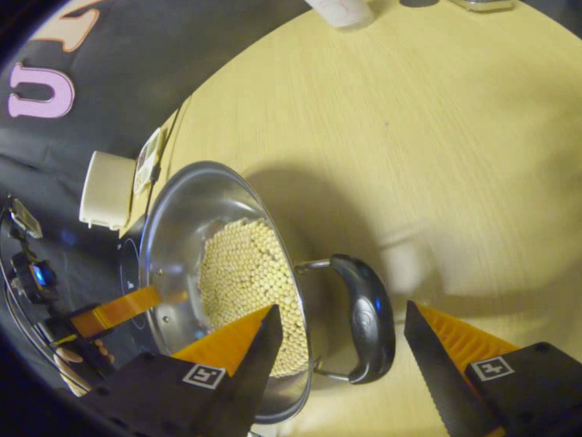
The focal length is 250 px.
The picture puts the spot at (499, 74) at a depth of 120 millimeters.
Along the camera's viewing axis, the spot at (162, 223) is 277 millimeters out.
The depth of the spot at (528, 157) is 110 millimeters.
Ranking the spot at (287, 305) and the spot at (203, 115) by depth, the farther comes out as the spot at (203, 115).
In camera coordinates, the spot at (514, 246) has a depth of 114 millimeters.
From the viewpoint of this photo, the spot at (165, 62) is 373 millimeters away.
